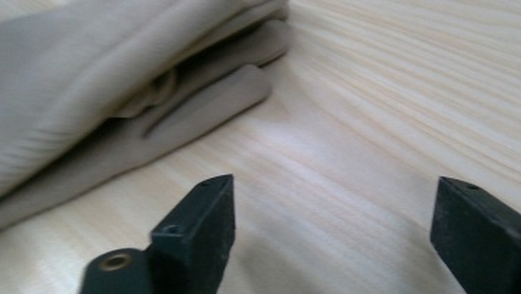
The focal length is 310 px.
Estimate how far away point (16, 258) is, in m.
0.115
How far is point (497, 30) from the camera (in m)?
0.159
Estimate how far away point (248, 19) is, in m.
0.137
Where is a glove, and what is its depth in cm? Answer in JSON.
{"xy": [213, 83], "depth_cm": 14.3}
